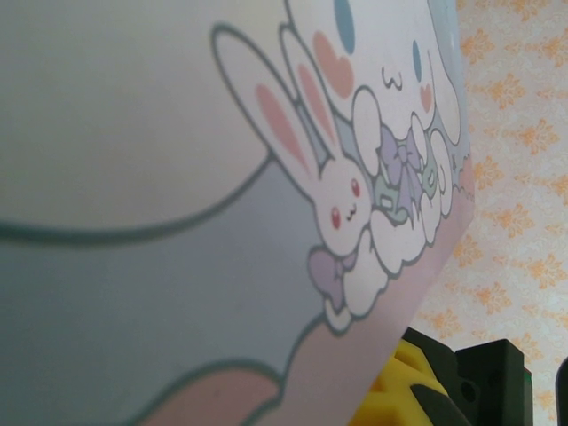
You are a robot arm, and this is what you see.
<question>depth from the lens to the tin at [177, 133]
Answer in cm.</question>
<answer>4.3</answer>
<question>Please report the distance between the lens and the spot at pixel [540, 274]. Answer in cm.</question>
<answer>57.7</answer>
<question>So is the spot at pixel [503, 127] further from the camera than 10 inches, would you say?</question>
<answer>yes</answer>
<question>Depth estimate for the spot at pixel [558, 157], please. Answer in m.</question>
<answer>0.562</answer>
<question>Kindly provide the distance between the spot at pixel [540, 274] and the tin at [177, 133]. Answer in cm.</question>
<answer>70.5</answer>
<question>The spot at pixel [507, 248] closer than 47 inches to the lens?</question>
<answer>yes</answer>
